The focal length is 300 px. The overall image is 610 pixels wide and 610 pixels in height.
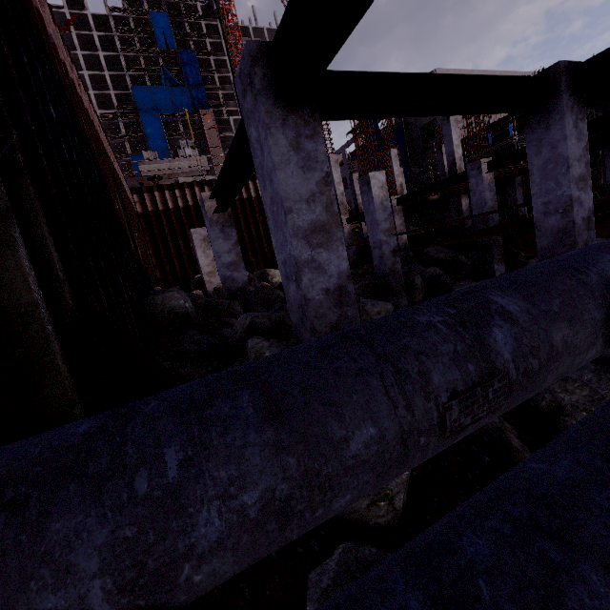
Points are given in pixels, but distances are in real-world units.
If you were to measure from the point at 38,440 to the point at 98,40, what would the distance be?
10040 cm

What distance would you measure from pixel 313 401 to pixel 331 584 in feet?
3.92

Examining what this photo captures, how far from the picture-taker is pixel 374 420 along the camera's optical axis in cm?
109

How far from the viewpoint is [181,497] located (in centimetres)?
86

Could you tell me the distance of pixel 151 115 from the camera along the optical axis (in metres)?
65.9

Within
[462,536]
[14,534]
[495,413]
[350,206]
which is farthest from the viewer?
[350,206]

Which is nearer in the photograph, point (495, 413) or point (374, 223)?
point (495, 413)

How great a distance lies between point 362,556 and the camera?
168 centimetres

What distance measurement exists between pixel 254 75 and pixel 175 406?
3.11 m

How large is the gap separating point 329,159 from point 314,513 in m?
21.4

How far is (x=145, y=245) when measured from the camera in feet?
46.2

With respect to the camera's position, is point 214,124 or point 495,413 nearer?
point 495,413

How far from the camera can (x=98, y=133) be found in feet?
24.2

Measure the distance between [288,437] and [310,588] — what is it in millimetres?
1236

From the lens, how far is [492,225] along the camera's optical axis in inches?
455

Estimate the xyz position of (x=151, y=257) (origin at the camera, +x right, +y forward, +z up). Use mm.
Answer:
(-7909, 15672, 2424)

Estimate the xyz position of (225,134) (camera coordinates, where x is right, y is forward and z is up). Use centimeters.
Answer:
(-1934, 7412, 4135)

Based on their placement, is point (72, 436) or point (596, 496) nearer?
point (72, 436)

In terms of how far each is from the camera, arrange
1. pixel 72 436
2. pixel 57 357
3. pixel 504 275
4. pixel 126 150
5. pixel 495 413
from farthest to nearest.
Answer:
pixel 126 150
pixel 504 275
pixel 57 357
pixel 495 413
pixel 72 436

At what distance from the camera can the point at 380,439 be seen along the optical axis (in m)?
1.09

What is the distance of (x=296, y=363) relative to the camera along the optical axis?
1.19 metres

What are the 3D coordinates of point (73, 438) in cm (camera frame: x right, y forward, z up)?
(-72, 94, -41)

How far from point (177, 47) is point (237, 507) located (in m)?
103
